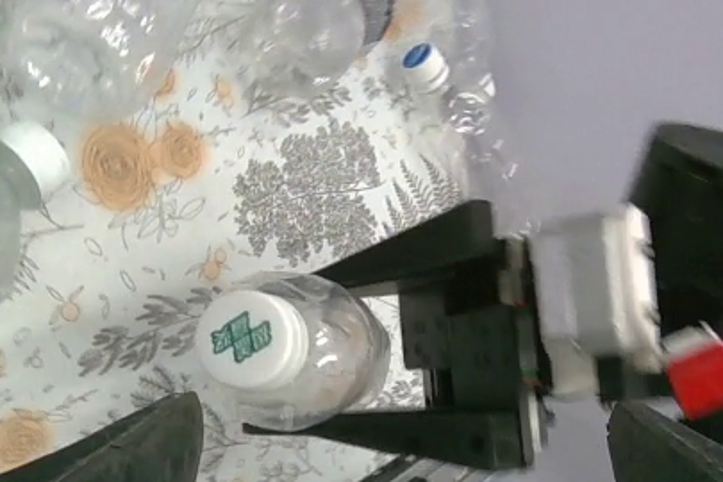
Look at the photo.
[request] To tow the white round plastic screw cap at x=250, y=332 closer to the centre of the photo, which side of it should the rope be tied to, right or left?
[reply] Right.
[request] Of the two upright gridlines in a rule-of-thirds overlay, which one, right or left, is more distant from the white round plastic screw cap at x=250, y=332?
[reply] Right.
